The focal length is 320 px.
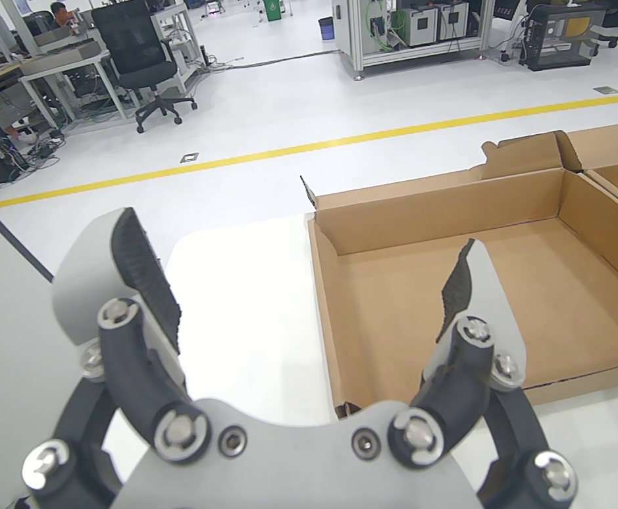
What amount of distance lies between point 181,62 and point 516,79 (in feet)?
10.614

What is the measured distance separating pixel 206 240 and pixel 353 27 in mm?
2873

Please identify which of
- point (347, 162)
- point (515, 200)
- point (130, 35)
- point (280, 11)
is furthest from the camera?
point (280, 11)

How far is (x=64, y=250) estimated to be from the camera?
171.3cm

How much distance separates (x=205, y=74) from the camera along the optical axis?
144.18 inches

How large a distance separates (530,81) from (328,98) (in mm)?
1568

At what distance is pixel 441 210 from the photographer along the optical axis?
388mm

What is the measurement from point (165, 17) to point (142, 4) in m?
0.414

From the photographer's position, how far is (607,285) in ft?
1.044

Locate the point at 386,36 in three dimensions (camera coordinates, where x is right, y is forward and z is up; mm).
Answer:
(706, 2657, 1976)

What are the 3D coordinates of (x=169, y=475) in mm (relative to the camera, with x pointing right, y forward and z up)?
(-25, 57, -39)

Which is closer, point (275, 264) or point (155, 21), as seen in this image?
point (275, 264)

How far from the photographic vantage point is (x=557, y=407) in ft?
0.845

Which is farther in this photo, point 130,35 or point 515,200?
point 130,35

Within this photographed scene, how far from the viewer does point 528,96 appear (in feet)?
6.935

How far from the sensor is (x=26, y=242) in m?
1.832

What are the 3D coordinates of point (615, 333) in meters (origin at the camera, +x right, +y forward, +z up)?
(0.281, 0.285, -0.074)

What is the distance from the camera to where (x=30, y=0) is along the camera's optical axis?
125.64 inches

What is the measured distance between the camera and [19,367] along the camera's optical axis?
18.25 inches

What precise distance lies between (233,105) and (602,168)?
2.962 m

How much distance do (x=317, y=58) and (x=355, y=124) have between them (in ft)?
5.855

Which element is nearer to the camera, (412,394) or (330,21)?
(412,394)

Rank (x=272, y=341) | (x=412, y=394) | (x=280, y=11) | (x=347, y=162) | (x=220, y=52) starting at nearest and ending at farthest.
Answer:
1. (x=412, y=394)
2. (x=272, y=341)
3. (x=347, y=162)
4. (x=220, y=52)
5. (x=280, y=11)
